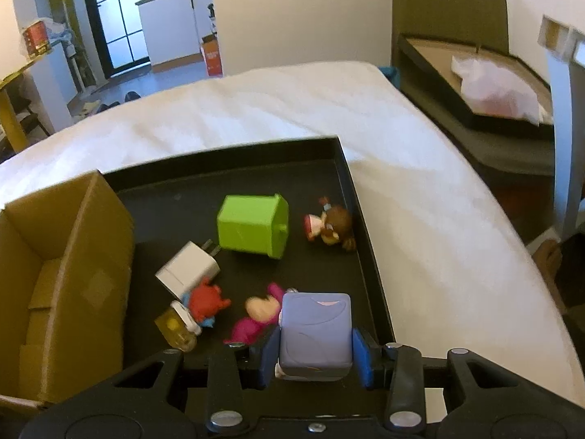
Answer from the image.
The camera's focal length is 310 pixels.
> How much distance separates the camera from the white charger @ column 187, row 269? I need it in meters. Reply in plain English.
The white charger @ column 187, row 269 has a depth from the camera of 0.239 m.
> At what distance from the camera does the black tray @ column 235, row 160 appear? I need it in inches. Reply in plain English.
The black tray @ column 235, row 160 has a depth from the camera of 12.8 in.
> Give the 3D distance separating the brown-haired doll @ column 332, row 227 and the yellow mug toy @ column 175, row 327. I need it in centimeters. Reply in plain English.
From the brown-haired doll @ column 332, row 227 to the yellow mug toy @ column 175, row 327 it is 15.0 cm.
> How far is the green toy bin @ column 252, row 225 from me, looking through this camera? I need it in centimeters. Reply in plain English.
In this image, the depth of the green toy bin @ column 252, row 225 is roughly 23.2 cm.
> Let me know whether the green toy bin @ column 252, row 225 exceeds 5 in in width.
no
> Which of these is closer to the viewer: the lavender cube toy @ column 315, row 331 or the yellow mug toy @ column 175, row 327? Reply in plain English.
Of the lavender cube toy @ column 315, row 331 and the yellow mug toy @ column 175, row 327, the shallower in depth is the lavender cube toy.
